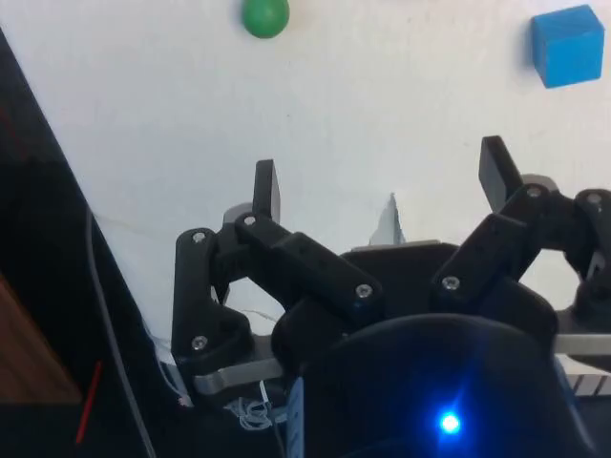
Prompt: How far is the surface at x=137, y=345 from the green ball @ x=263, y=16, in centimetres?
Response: Around 88.0 cm, point to point.

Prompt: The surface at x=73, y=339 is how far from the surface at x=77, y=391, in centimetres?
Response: Best guess: 17.9 cm.

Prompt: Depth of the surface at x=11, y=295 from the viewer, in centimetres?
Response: The surface at x=11, y=295 sits about 92.5 cm away.

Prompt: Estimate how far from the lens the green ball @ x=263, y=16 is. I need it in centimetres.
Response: Roughly 50.0 cm.

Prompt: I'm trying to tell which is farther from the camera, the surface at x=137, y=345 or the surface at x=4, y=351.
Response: The surface at x=137, y=345 is deeper.

